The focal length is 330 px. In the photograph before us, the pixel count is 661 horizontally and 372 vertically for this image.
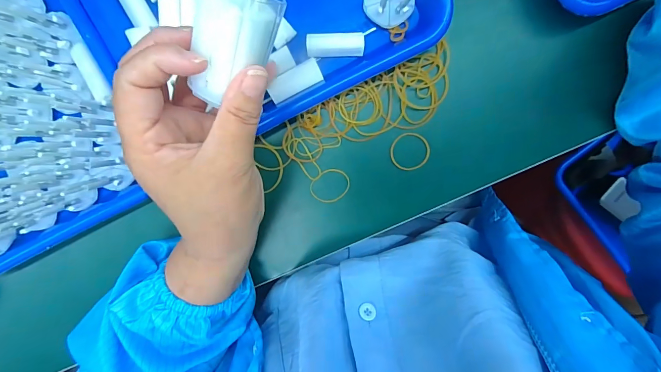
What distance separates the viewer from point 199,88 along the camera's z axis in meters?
0.184

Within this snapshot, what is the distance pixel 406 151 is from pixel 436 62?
76 millimetres

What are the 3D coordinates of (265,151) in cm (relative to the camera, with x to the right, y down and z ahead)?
(-5.6, -3.0, 28.9)

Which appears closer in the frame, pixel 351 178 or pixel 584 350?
pixel 584 350

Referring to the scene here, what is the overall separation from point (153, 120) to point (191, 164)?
29 mm

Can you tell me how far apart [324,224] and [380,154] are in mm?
88

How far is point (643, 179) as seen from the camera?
0.285 metres

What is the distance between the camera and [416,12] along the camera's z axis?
0.266 m

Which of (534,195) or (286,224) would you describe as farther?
(534,195)

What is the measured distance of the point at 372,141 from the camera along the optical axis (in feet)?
1.067

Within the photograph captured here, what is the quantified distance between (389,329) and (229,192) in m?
0.146

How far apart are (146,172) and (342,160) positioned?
18.9 cm

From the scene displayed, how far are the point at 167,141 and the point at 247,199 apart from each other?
0.174 ft

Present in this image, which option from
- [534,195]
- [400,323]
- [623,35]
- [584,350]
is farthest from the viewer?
[534,195]

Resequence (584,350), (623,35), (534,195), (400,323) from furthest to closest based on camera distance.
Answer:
1. (534,195)
2. (623,35)
3. (400,323)
4. (584,350)

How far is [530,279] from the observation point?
0.230 m

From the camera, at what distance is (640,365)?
0.168 metres

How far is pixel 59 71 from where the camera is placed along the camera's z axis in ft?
0.870

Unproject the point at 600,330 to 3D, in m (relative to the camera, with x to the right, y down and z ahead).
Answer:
(0.153, 0.082, 0.189)

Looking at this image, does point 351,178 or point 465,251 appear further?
point 351,178

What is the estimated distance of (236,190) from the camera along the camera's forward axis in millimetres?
187

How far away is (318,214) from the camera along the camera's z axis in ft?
1.093

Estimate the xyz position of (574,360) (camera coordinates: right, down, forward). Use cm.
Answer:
(13.0, 9.3, 17.8)
